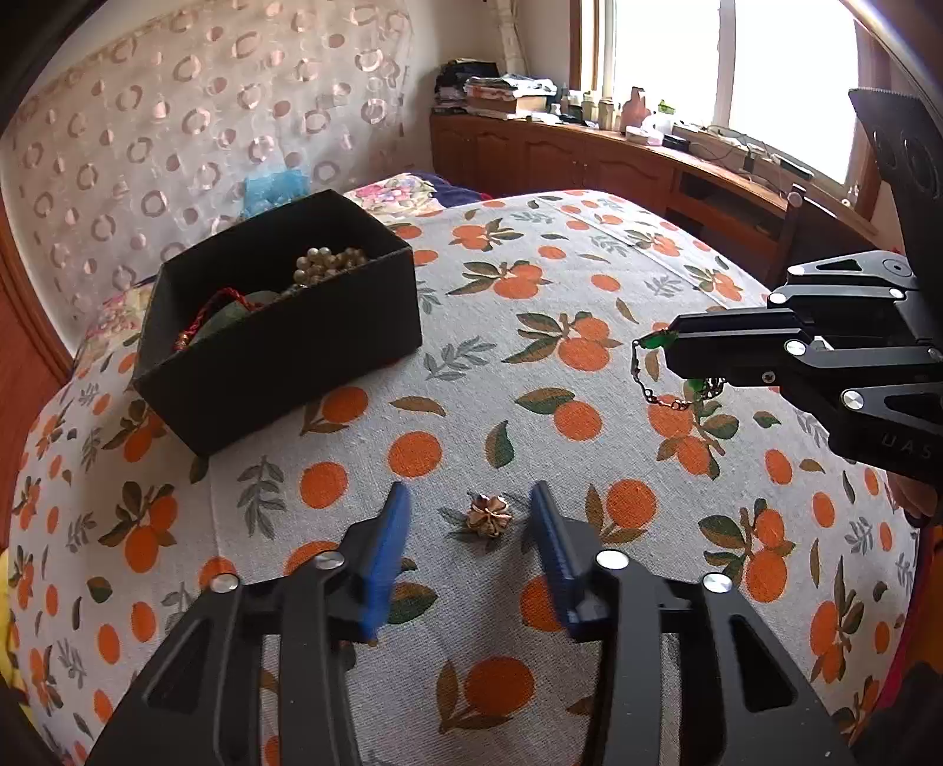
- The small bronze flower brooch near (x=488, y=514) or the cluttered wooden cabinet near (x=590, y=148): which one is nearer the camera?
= small bronze flower brooch
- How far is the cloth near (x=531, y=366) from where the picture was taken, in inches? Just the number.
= 6.8
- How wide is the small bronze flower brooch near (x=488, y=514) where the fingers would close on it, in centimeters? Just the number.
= 1.5
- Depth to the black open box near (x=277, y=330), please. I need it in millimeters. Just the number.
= 124
